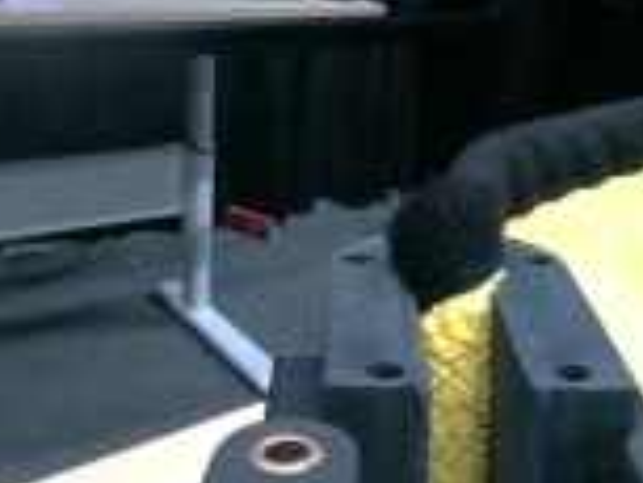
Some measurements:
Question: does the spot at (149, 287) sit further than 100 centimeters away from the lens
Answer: Yes.

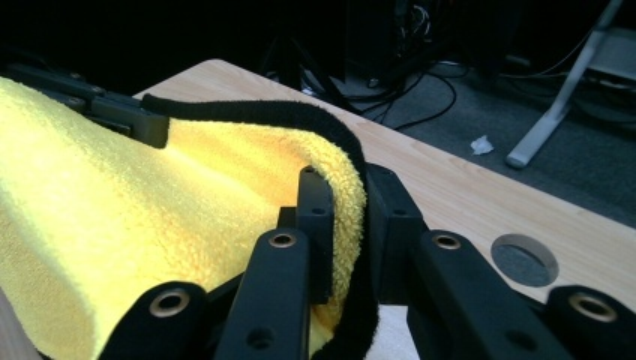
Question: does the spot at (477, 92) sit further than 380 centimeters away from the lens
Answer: No.

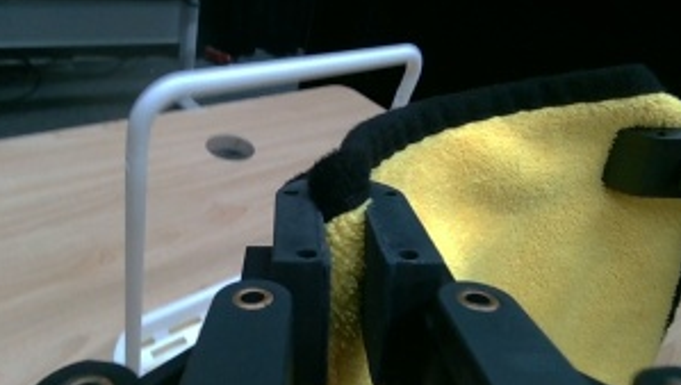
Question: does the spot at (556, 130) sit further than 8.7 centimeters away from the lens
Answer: Yes.

